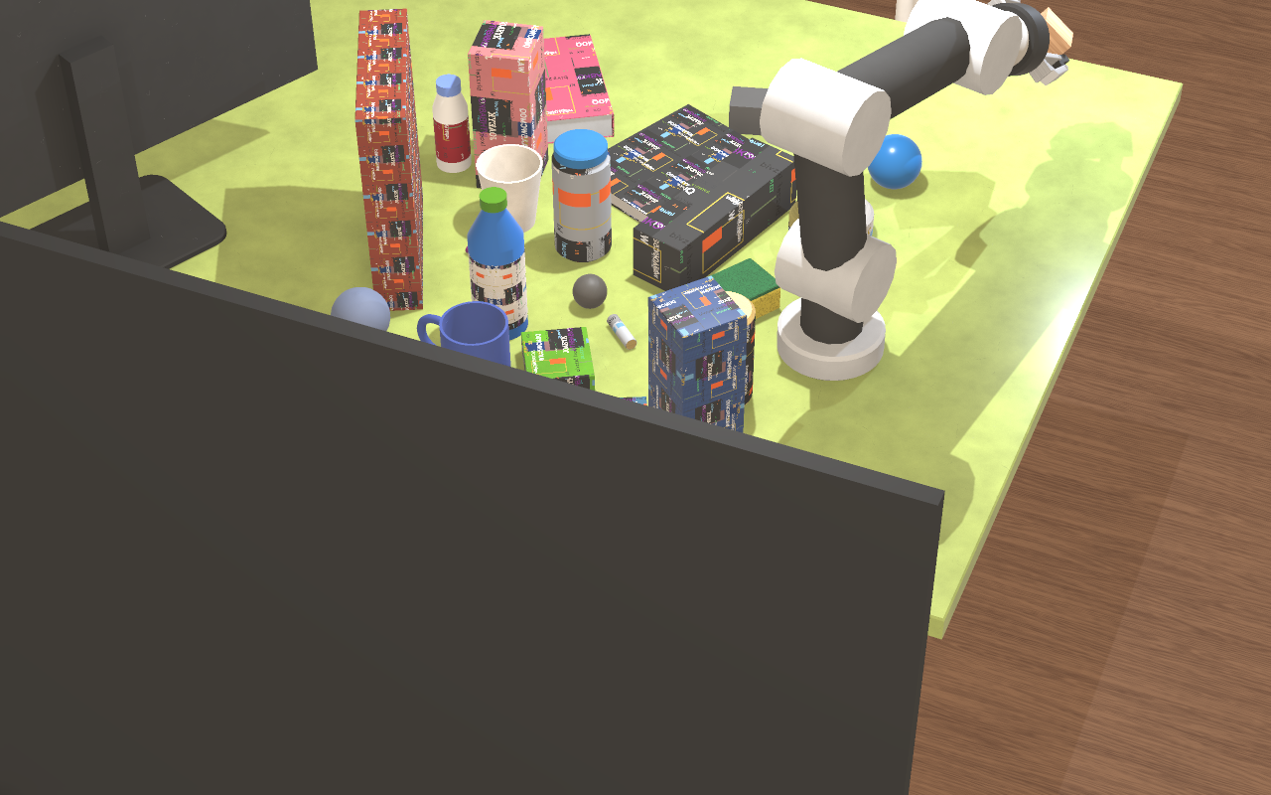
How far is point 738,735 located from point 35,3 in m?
1.080

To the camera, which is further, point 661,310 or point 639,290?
point 639,290

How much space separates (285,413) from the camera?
2.195m

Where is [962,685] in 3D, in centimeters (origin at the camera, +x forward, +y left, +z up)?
(307.5, -45.2, -39.7)

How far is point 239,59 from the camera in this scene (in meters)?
2.628

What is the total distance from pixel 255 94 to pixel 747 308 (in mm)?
709

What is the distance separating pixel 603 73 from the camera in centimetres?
291.1

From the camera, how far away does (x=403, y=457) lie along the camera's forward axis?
216.3cm

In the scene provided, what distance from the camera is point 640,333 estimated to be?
251.7 cm

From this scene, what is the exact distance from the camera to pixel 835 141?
2.198 metres

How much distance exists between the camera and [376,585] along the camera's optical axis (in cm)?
231.1

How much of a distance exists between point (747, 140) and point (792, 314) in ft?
1.184

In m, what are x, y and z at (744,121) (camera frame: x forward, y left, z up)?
(2.793, -0.137, 0.346)

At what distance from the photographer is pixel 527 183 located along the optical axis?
2.599 meters

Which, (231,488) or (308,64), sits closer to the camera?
(231,488)

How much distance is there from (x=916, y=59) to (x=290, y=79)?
0.807 m

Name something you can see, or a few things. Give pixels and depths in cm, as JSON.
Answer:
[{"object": "monitor", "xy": [131, 101], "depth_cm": 254.9}, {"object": "jar", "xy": [582, 195], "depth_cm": 254.1}]
